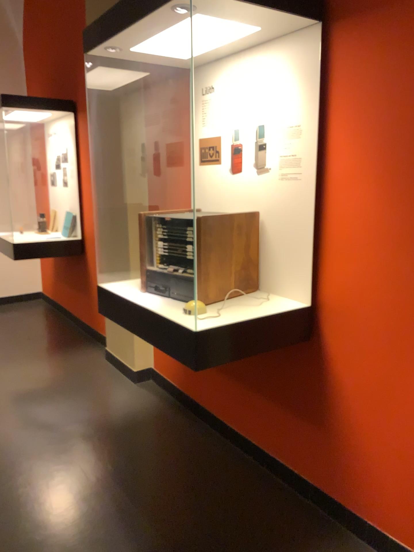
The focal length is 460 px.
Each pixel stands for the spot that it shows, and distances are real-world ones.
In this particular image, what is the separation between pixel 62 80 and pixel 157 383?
2.74m

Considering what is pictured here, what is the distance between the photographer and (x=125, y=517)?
1983 mm

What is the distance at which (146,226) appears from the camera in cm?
212

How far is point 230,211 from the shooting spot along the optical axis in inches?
90.0

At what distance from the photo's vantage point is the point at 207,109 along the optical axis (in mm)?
2391

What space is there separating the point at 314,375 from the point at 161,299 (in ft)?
2.41

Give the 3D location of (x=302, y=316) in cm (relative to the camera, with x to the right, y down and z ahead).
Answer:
(40, 20, 192)

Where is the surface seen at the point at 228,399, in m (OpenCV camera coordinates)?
(0.12, 0.71, 2.55)

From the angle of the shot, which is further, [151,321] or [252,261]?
[252,261]

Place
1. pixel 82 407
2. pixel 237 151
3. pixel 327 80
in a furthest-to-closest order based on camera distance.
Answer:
pixel 82 407, pixel 237 151, pixel 327 80

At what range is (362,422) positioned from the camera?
1794mm

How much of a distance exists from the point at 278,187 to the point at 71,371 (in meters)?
2.29

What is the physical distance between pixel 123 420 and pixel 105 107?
2.07 meters

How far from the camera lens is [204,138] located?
2436mm

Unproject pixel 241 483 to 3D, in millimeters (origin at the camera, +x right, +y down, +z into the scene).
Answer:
(168, 1013, 2195)

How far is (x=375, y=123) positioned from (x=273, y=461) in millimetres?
1622

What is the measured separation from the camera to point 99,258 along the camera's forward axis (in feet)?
11.5

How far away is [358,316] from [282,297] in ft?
1.19

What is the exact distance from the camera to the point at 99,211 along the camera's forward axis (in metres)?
3.38

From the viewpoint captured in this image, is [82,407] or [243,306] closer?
[243,306]

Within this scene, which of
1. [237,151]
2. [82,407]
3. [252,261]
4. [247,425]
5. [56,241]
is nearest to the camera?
[252,261]

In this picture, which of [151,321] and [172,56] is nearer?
[151,321]

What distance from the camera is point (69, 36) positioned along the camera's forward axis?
156 inches
